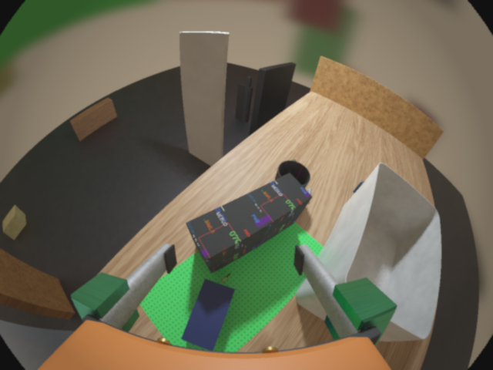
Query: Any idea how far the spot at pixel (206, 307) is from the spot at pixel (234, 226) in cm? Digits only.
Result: 16.1
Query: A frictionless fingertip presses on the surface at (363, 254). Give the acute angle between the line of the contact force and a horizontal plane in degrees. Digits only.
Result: 90
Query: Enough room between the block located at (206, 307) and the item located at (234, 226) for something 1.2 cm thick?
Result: Yes.
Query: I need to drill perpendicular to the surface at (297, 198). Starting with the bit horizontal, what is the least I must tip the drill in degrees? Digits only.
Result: 90
